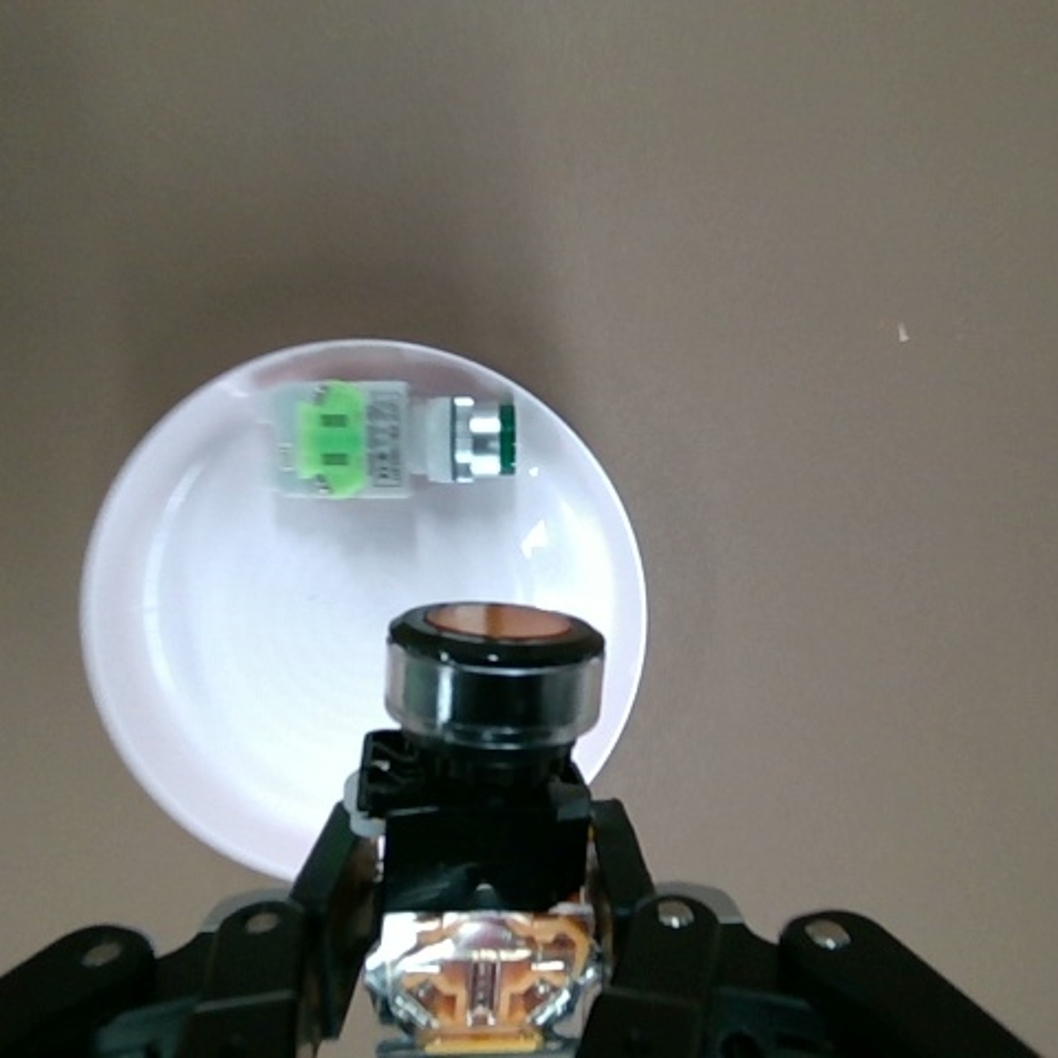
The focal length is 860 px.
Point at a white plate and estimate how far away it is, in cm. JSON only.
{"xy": [239, 605], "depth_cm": 29.6}
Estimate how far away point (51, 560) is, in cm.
29.4
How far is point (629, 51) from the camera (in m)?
0.29
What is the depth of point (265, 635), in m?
0.30
